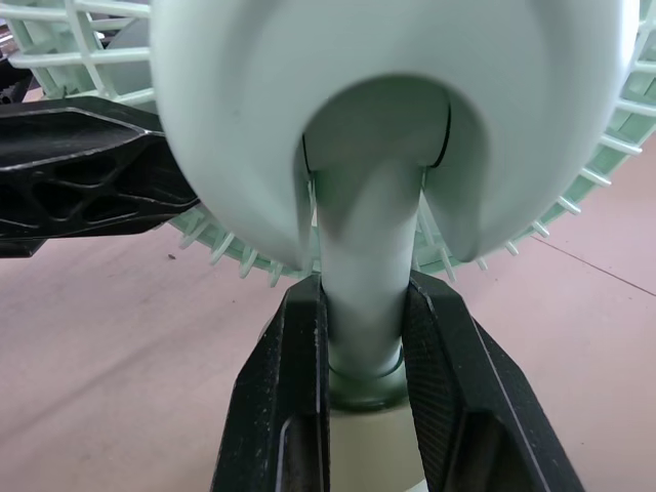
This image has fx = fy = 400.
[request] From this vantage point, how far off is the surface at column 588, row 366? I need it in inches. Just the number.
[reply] 7.6
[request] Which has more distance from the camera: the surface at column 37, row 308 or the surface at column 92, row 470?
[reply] surface at column 37, row 308
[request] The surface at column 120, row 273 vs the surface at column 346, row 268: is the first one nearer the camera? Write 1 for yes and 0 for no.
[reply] 0
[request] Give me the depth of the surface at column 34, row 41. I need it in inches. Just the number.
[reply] 3.0
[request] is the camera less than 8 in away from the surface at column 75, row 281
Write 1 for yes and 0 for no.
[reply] 0
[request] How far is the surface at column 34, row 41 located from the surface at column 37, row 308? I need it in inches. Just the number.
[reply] 9.7
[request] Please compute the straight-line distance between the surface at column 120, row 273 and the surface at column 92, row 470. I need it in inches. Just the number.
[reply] 5.3
